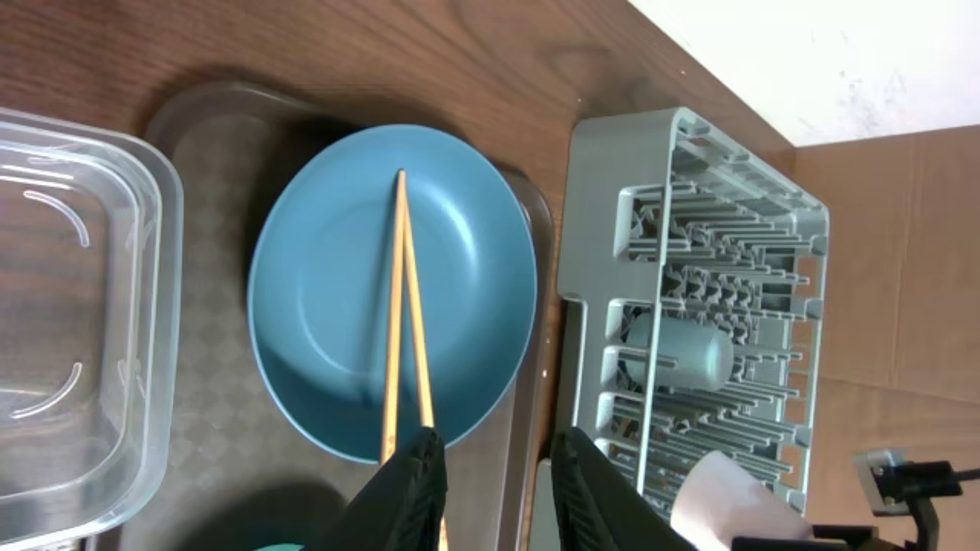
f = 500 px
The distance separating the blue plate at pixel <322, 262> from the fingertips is 24 cm.
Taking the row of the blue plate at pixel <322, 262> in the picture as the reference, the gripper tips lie below it.
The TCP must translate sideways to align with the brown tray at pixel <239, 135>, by 14 cm left.
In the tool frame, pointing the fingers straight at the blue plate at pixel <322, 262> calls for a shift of 10 cm left and 5 cm down.
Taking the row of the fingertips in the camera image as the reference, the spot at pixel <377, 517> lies below it.
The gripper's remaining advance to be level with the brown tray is 21 cm.
